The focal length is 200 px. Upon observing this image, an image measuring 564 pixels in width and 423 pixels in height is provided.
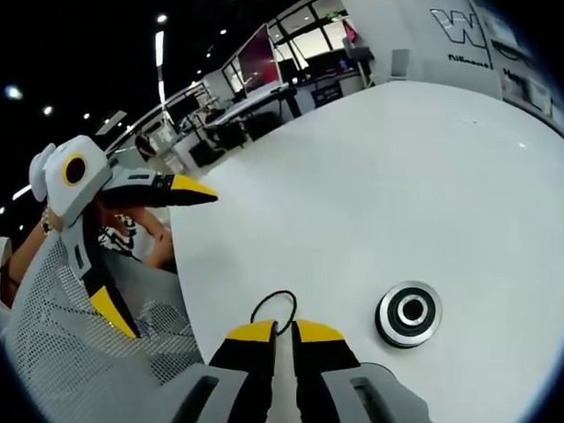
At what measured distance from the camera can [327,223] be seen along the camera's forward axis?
191 mm

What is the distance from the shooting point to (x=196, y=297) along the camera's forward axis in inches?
7.16

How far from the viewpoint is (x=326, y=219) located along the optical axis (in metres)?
0.196

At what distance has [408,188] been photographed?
18.0cm

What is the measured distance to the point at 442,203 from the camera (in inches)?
5.80

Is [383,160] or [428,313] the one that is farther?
[383,160]

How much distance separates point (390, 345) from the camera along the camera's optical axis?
8.7 cm

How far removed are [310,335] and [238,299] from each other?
0.326 feet

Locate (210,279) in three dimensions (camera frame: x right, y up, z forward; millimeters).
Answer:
(-80, -74, 195)

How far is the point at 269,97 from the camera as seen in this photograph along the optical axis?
521 mm

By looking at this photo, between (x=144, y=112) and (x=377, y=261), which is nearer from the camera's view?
(x=377, y=261)

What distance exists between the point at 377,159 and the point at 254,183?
0.652ft

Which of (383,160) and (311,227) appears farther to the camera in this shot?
(383,160)

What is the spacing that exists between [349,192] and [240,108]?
1.458ft

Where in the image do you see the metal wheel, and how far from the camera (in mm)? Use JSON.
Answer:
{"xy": [408, 312], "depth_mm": 85}

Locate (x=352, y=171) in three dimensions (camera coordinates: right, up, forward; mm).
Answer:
(93, 54, 243)

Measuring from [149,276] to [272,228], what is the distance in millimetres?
169

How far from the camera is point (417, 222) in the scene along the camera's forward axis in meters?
0.146
